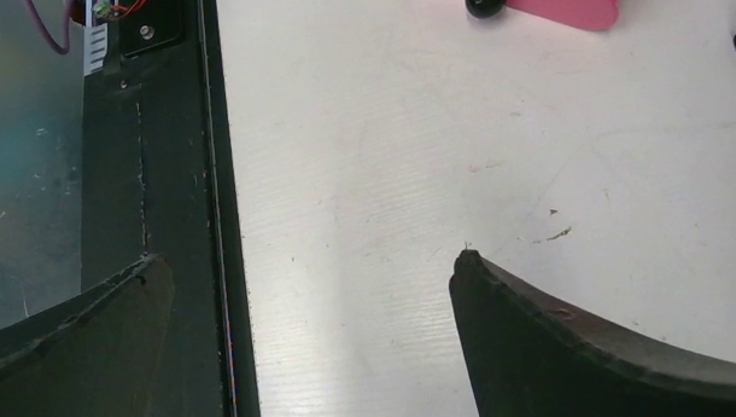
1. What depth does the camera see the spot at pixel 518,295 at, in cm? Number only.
11.1
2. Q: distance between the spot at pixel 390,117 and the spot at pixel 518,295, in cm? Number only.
32.0
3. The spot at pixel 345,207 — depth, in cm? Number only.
40.5
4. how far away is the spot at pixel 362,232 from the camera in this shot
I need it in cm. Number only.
39.7
